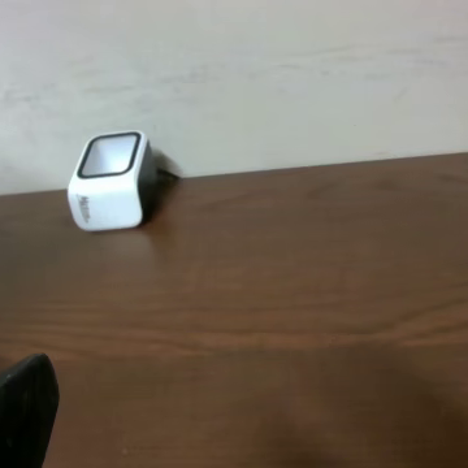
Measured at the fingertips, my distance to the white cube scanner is 42 cm.
